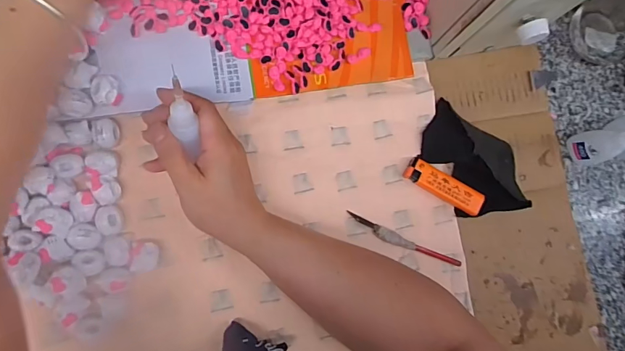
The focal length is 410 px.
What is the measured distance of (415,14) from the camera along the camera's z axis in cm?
40.6

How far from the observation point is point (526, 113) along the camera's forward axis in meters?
0.43

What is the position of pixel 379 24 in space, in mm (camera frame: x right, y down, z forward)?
(65, -146, 399)

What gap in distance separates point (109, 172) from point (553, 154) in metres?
0.43

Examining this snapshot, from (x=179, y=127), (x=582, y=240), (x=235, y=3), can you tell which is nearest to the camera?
(x=179, y=127)

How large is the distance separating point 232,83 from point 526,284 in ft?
1.12

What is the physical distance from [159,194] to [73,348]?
0.459ft

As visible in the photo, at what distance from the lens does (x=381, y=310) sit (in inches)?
12.96

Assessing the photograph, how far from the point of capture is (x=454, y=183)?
1.295 feet

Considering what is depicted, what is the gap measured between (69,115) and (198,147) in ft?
0.39

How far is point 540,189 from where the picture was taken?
0.42 meters

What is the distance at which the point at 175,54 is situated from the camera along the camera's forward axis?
1.222 ft

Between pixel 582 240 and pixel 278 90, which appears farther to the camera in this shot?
pixel 582 240

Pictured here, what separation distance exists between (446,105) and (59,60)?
0.33 meters

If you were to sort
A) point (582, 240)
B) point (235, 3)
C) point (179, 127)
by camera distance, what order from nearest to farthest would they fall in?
point (179, 127) < point (235, 3) < point (582, 240)

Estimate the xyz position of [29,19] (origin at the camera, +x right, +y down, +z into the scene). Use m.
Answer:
(-0.178, -0.098, 0.261)

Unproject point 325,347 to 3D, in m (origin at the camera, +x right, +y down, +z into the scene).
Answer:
(0.011, 0.154, 0.373)

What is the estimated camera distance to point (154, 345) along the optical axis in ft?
1.15

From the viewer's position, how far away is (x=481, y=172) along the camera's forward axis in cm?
40.0

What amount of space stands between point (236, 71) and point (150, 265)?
18.5cm

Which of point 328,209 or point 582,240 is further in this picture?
point 582,240

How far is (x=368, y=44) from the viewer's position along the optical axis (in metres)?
0.40
